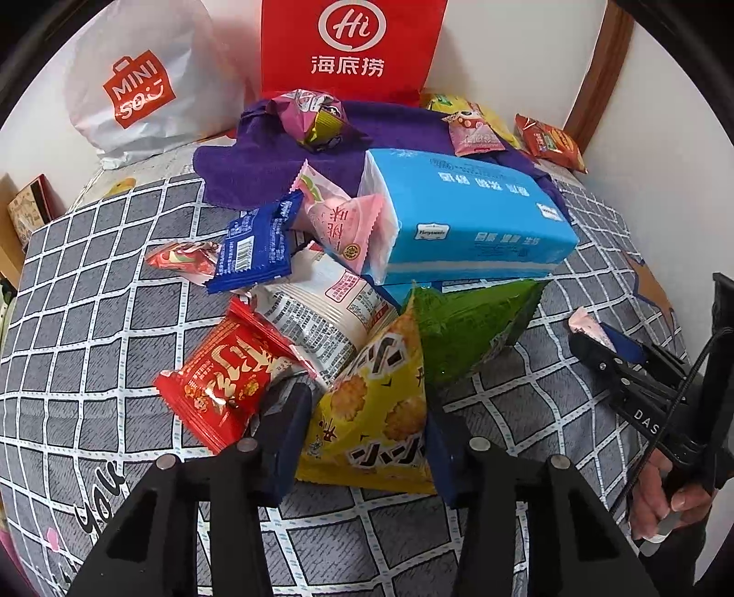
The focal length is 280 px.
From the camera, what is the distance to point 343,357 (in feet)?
0.433

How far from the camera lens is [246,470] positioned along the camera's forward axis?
0.212 feet

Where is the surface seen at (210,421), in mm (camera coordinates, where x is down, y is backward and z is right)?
(46, -108, -69)

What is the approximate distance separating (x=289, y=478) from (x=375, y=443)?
0.033 m

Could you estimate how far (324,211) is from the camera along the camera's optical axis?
15.8cm

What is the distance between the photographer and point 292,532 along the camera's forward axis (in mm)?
98

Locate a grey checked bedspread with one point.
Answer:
[92, 322]

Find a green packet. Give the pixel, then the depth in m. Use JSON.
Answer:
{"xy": [468, 331], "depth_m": 0.113}

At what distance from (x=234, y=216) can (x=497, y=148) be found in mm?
332

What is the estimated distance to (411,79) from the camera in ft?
0.915

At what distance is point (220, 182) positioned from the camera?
0.596 ft

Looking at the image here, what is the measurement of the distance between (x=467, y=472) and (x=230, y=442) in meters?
0.097

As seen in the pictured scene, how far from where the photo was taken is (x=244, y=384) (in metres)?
0.117

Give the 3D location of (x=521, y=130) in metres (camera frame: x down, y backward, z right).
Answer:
(-0.388, -0.413, 0.326)

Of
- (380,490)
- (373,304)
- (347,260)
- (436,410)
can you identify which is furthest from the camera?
(347,260)

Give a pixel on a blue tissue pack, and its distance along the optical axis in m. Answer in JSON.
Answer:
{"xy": [459, 221], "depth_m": 0.142}

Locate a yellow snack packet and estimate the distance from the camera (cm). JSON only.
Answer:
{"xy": [381, 404], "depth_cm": 8.9}

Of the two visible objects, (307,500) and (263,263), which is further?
(263,263)

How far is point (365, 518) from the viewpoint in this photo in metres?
0.106

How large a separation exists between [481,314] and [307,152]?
9.72 inches

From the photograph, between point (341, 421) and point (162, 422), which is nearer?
point (341, 421)
